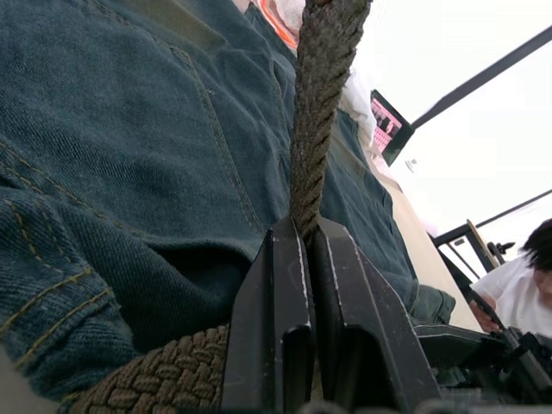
> I want to know how far pixel x=429, y=294 is from the camera. Answer in cm. Answer in JSON.
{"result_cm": 40.6}
> What's the camera's distance to pixel x=44, y=165 (cm)? Answer in JSON.
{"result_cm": 11.3}
> Can you tell how far pixel x=129, y=241 is from the camera (cm)? Answer in JSON.
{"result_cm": 11.5}
> What's the z-distance of pixel x=230, y=272 from the camera (cm)? Answer in JSON.
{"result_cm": 15.4}
> Given pixel x=199, y=397 and pixel x=176, y=228, return the one closer to the camera. Answer in JSON.
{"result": "pixel x=199, y=397"}
> What's the range from the camera to pixel x=29, y=142 (cm)? Answer in JSON.
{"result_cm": 11.4}
